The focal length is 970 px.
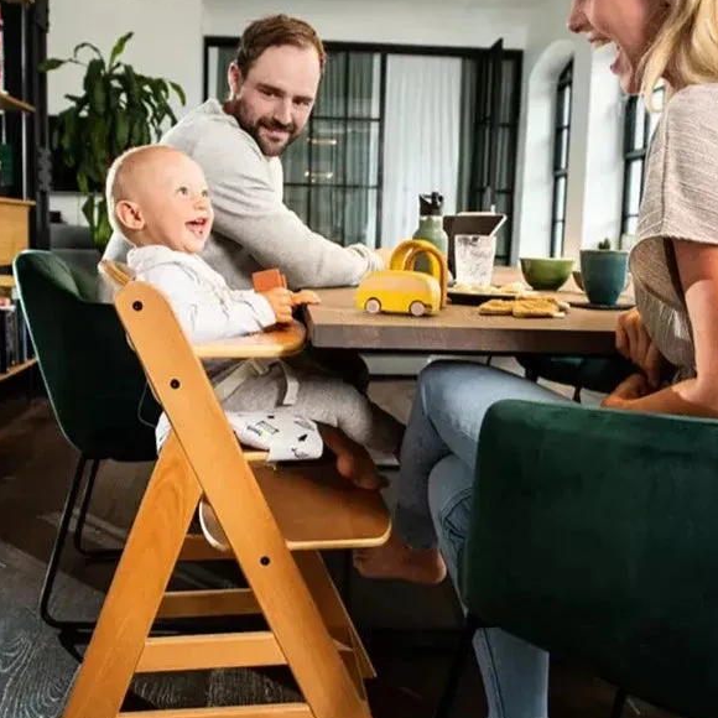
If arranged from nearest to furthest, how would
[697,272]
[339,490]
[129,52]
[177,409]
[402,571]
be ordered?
[697,272], [177,409], [339,490], [402,571], [129,52]

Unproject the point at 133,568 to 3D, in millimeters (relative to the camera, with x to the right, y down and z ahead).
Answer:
(-308, 286, 1322)

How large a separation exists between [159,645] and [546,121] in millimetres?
7741

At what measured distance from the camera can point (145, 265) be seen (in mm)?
1471

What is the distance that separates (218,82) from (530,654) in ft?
26.1

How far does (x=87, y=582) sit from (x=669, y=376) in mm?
1625

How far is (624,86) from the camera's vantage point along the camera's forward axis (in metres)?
1.28

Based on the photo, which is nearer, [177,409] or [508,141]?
[177,409]

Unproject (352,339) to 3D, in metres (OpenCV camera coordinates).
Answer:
(-0.01, -0.02, 1.22)

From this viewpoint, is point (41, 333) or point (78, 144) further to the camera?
point (78, 144)

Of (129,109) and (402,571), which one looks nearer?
(402,571)

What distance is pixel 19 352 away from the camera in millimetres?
4672

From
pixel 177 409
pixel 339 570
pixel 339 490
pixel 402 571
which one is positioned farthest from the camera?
pixel 339 570

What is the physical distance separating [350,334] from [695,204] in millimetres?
444

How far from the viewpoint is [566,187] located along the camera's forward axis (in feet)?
25.0

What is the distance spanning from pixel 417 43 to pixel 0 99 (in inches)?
197

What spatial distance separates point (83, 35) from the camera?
8.16 meters

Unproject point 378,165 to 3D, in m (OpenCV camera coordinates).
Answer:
(0.17, -1.71, 8.68)

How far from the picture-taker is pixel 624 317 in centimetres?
128

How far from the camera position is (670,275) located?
41.4 inches

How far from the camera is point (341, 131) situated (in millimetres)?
8659

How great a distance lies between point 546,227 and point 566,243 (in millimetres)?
1070

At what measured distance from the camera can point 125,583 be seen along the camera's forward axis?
1323 mm
